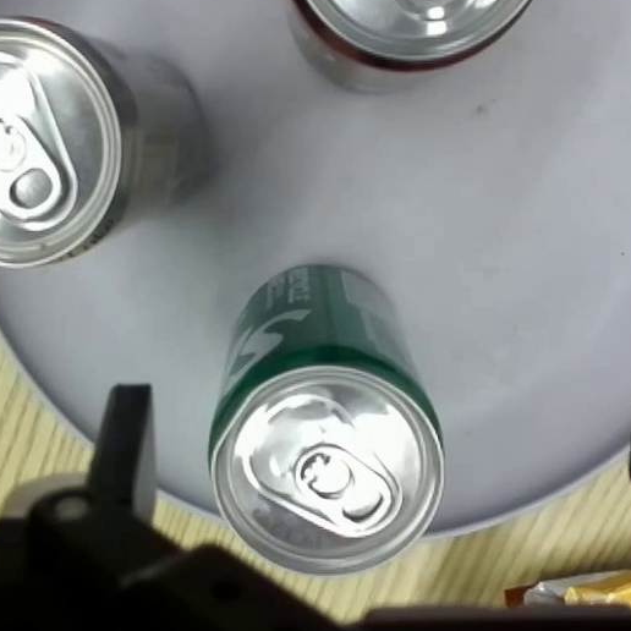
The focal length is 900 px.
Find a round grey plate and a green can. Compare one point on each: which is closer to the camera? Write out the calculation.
Round grey plate: at (547, 193), depth ≈ 29.3 cm
Green can: at (324, 438), depth ≈ 20.8 cm
Compare the depths: 20.8 < 29.3
Answer: green can
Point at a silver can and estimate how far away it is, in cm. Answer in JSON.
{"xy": [48, 124], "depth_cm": 19.6}
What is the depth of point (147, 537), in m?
0.109
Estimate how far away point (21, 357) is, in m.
0.313
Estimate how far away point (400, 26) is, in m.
0.187
